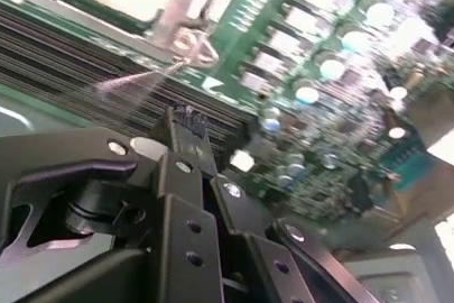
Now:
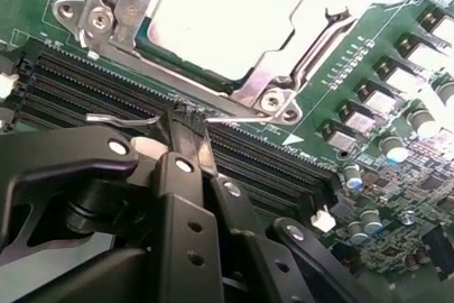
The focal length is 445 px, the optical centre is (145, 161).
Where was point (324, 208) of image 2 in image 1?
[242, 147]
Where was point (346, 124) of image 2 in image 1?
[257, 64]
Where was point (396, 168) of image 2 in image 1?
[312, 111]
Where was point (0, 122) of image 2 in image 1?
out of view
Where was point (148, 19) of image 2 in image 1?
out of view
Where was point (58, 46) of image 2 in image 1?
out of view
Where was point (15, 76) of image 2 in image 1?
out of view
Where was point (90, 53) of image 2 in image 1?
out of view
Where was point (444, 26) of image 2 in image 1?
out of view
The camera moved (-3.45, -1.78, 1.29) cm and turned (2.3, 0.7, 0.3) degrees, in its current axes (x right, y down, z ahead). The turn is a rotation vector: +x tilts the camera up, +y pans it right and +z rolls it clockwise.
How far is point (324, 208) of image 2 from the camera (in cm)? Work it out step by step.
Match in image 1: (242, 147)
Lens distortion: small
Without the rotation = (242, 147) rotated by (-2.3, -0.7, -0.3) degrees = (236, 164)
Disparity in x = 236 − 324 = -88 px
Pixels from centre = 236 − 145 = 91 px
Depth = (focal length × move right − pixels from centre × move ahead) ÷ disparity = (445 × (-3.45) − 91 × 1.29) ÷ (-88) = (-1535.25 − 117.39) ÷ (-88) = -1652.64 ÷ (-88) = 18.8 cm
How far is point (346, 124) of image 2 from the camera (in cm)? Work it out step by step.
Match in image 1: (257, 64)
Lens distortion: small
Without the rotation = (257, 64) rotated by (-2.3, -0.7, -0.3) degrees = (250, 82)
Disparity in x = 250 − 346 = -96 px
Pixels from centre = 250 − 145 = 105 px
Depth = (focal length × move right − pixels from centre × move ahead) ÷ disparity = (445 × (-3.45) − 105 × 1.29) ÷ (-96) = (-1535.25 − 135.45) ÷ (-96) = -1670.7 ÷ (-96) = 17.4 cm
